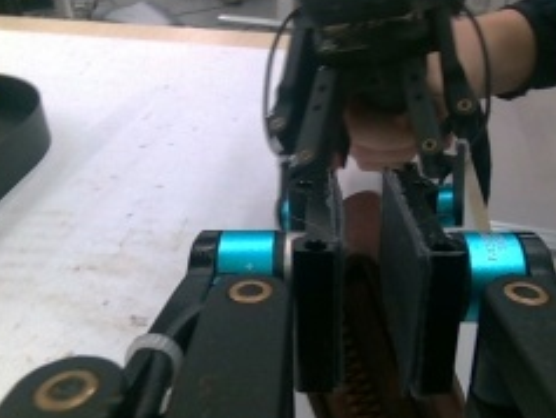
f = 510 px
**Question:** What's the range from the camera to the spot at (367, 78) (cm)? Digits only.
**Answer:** 22.7

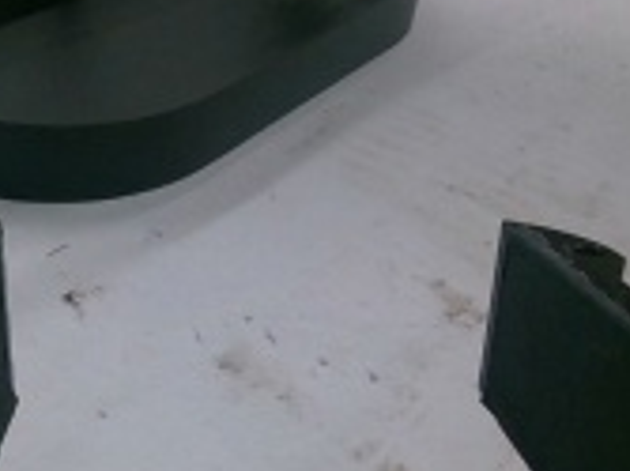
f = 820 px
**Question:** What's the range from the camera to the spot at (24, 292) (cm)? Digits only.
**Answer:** 22.9

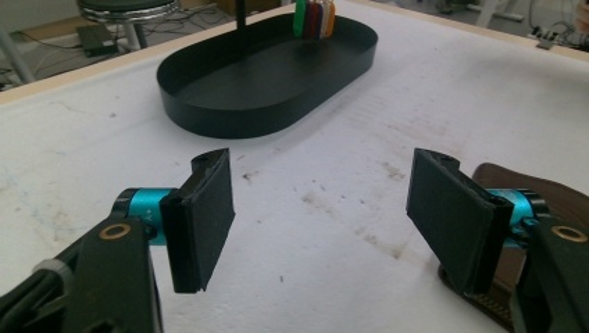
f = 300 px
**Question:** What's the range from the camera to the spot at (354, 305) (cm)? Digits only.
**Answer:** 16.3

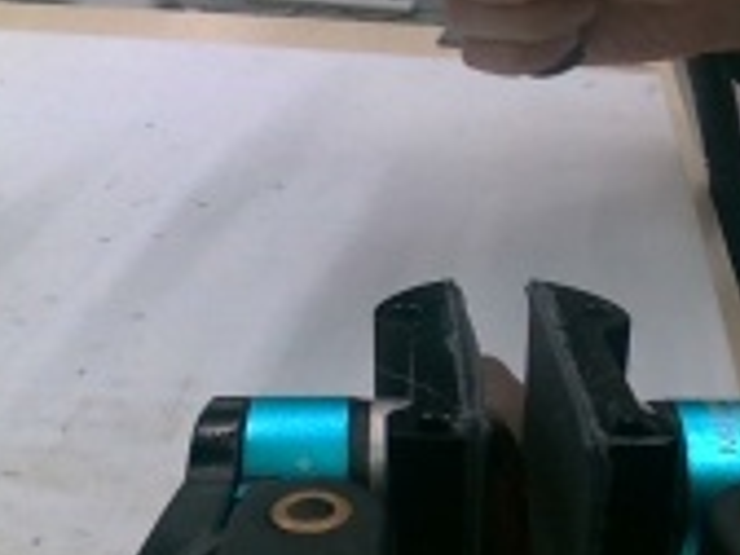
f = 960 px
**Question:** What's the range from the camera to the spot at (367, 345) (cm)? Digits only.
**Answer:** 30.4

